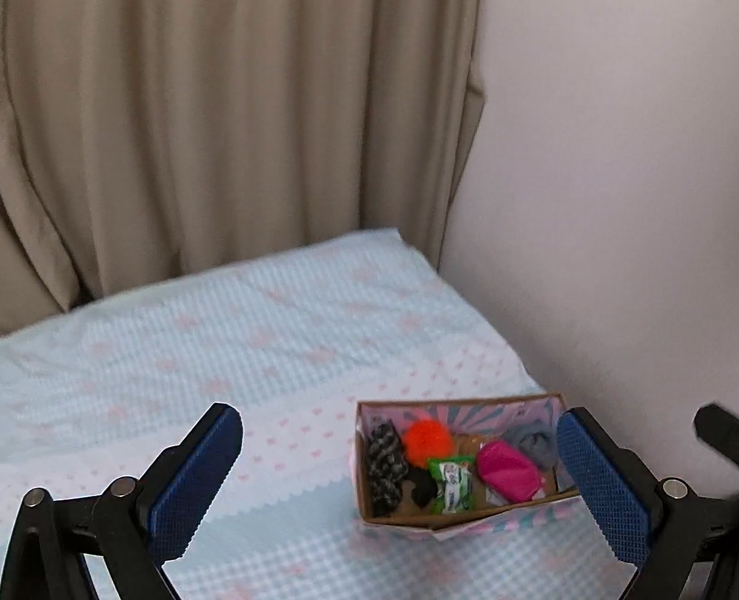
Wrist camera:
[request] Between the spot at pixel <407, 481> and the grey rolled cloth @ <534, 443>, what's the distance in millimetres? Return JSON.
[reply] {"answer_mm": 197}
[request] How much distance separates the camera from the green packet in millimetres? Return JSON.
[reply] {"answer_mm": 464}
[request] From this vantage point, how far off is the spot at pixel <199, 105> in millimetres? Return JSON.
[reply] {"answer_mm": 660}
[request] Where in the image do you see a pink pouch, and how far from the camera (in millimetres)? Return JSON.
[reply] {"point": [506, 470], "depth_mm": 448}
